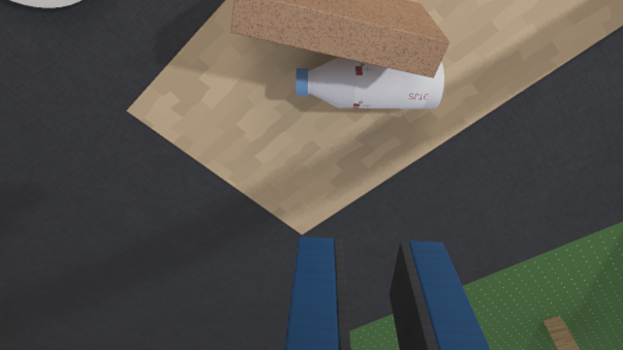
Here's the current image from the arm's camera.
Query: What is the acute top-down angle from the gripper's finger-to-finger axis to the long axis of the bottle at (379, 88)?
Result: 1°
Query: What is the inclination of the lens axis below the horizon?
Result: 51°
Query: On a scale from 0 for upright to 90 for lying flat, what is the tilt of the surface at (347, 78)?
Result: 56°
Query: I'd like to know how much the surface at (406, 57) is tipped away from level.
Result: 0°
